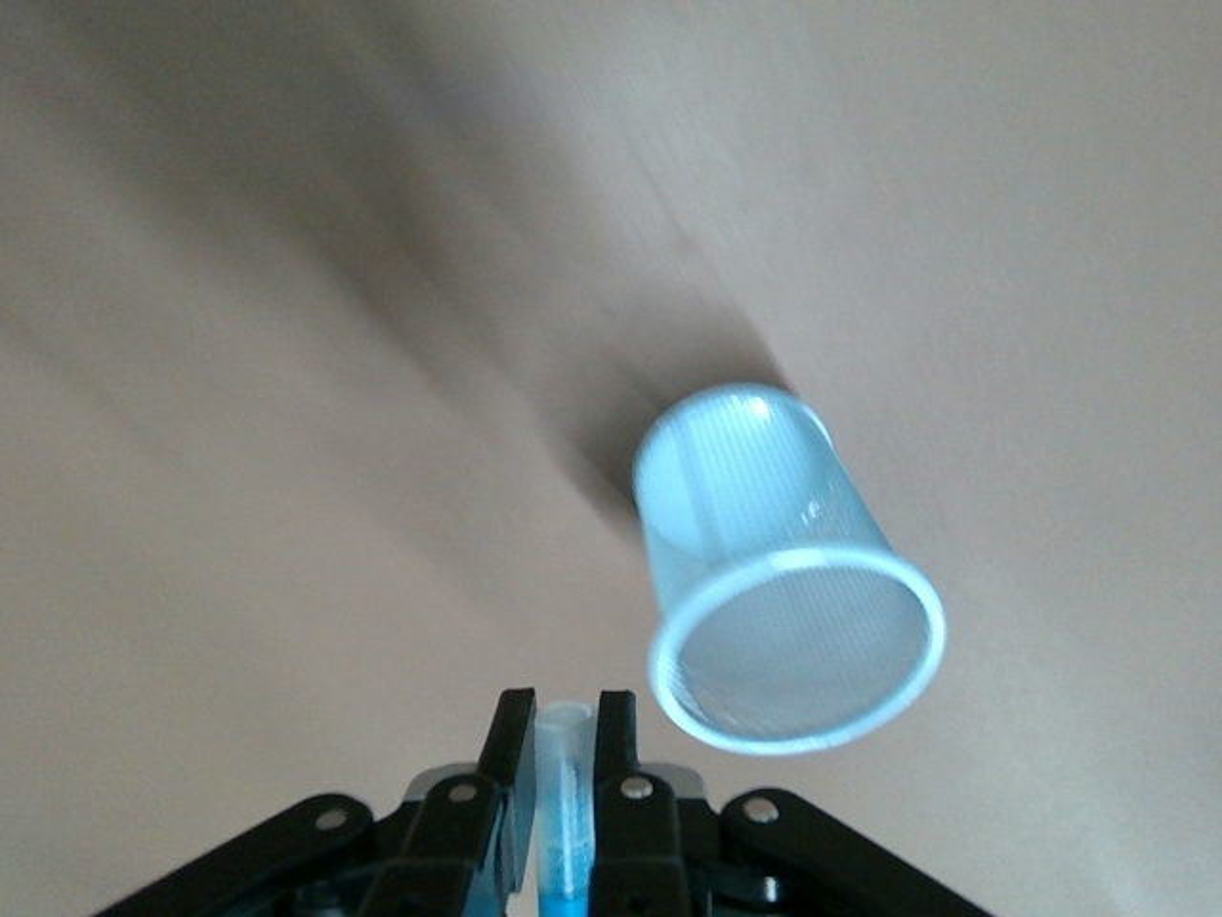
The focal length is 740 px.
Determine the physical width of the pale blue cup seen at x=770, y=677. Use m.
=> 0.079 m
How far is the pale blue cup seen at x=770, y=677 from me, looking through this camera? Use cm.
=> 26.3 cm
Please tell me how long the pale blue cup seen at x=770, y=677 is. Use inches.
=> 5.0 in
